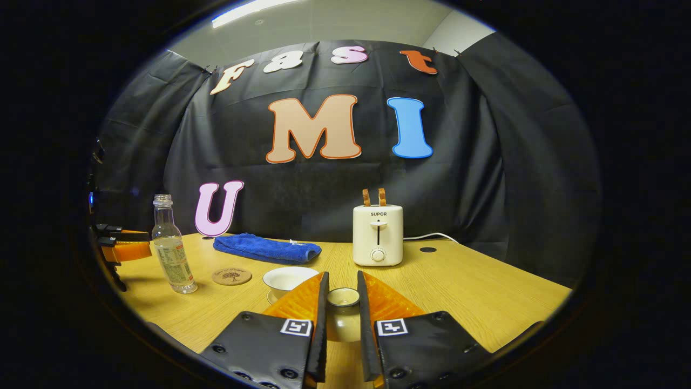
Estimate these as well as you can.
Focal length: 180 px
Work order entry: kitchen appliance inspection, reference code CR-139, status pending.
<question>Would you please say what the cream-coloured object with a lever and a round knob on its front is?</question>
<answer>It is a toaster.</answer>
<question>How far is the round cork coaster @ (231, 276) from me, looking through this camera?</question>
<answer>298 millimetres from the camera.</answer>
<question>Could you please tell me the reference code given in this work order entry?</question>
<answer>CR-139</answer>
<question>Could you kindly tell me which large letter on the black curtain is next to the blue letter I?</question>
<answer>The large letter M is next to the blue letter I, on its left.</answer>
<question>Which object, the cream toaster @ (378, 235) or the point @ (343, 316), has more distance to the camera?</question>
<answer>That would be the cream toaster.</answer>
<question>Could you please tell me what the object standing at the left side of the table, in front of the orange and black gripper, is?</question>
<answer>It is a clear bottle with a label on it.</answer>
